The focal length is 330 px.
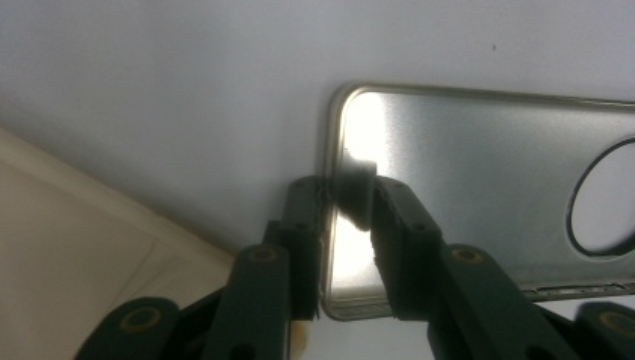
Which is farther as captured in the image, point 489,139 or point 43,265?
point 489,139

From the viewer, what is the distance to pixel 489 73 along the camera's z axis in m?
0.113

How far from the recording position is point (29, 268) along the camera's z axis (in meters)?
0.094

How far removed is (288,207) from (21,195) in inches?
2.92

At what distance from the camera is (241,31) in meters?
0.091

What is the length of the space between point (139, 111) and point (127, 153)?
1.3cm

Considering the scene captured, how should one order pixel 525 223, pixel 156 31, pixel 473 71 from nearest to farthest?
pixel 156 31 → pixel 473 71 → pixel 525 223

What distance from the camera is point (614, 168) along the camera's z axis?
0.140 metres

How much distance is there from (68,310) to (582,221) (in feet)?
0.658

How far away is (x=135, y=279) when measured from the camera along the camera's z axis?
0.103m

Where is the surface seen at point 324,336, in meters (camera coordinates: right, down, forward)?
(0.003, 0.062, 0.130)

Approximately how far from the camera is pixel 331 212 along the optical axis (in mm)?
96

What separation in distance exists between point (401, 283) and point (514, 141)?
0.281ft

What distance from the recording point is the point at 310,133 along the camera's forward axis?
0.104 metres

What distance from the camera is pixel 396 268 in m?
0.072

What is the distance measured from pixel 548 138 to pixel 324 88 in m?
0.092

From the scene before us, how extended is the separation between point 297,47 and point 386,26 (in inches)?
1.12

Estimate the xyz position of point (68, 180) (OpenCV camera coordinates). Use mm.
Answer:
(-69, 0, 90)

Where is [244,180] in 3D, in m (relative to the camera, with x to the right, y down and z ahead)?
(-0.023, 0.000, 0.103)

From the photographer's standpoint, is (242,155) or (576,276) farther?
(576,276)

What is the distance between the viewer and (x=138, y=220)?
9.7cm

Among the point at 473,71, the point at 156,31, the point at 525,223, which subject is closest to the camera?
the point at 156,31

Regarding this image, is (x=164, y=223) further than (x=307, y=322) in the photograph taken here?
No
